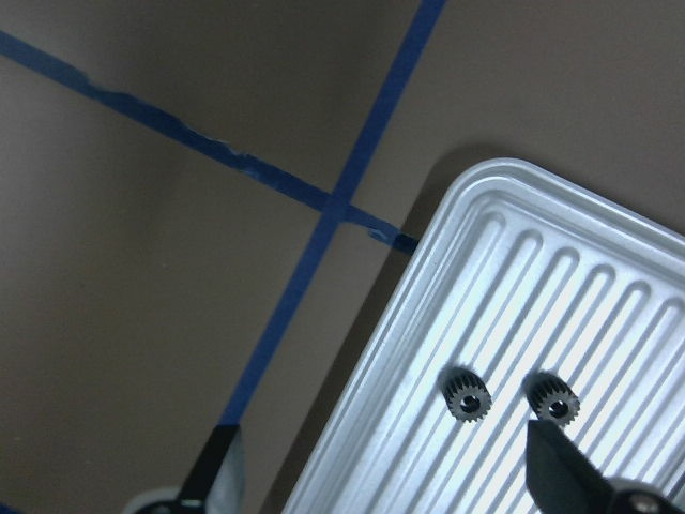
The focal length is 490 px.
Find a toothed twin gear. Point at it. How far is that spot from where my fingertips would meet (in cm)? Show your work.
Where the fingertips would meet: pixel (382, 439), depth ≈ 16.0 cm
Toothed twin gear: pixel (467, 396), depth ≈ 24.9 cm
Ahead = object depth − fingertip depth = 24.9 − 16.0 = 8.9 cm
Right of the fingertips ≈ 4.9 cm
Down from the fingertips ≈ 1.2 cm
Total distance = √(ahead² + right² + down²) = √(8.9² + 4.9² + 1.2²) = 10.2 cm
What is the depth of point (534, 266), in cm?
24.0
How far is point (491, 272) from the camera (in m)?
0.241
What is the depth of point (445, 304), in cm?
24.5
